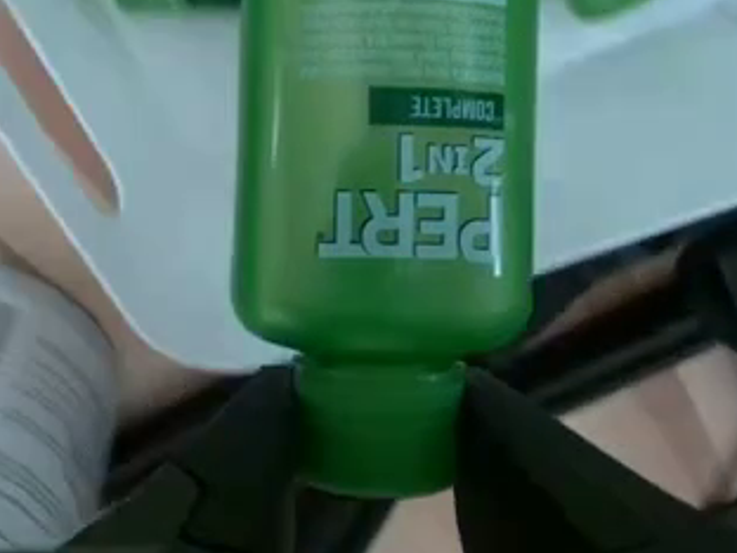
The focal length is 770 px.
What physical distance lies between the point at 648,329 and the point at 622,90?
3.77 inches

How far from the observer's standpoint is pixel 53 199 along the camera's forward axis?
0.148m

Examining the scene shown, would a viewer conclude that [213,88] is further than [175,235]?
Yes

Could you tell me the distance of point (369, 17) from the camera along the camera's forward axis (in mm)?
87

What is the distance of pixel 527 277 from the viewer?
0.094 m

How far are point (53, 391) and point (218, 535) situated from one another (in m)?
0.189

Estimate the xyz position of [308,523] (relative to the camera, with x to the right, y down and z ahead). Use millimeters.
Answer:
(-16, 64, 200)

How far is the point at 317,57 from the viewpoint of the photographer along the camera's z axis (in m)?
0.087

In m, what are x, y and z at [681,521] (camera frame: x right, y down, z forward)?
(0.026, 0.021, 0.067)

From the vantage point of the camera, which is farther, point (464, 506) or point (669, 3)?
point (669, 3)

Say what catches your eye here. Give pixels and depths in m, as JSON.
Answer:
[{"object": "bright green mini bottle", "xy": [376, 100], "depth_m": 0.087}]

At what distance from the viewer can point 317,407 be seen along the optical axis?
93 mm

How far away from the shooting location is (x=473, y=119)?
89 mm

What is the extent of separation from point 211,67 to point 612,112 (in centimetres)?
10.9

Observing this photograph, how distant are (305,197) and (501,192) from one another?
0.075 feet

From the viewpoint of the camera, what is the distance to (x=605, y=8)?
0.637ft

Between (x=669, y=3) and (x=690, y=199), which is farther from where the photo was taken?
(x=669, y=3)

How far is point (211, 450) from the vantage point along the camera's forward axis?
0.252 feet
